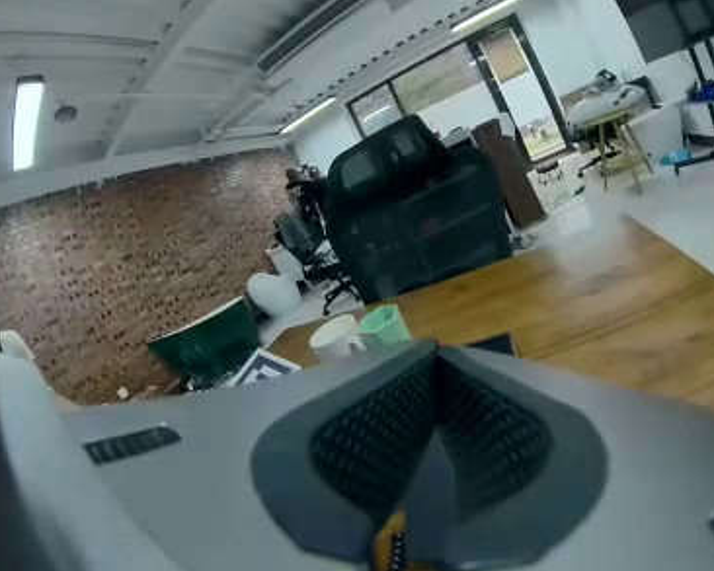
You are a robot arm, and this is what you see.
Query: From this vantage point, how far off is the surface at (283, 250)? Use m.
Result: about 4.34m
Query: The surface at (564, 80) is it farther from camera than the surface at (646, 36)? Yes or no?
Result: yes
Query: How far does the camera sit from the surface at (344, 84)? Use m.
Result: about 3.74m
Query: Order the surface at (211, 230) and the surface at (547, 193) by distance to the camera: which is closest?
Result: the surface at (547, 193)
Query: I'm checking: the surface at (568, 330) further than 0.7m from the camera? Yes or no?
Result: no
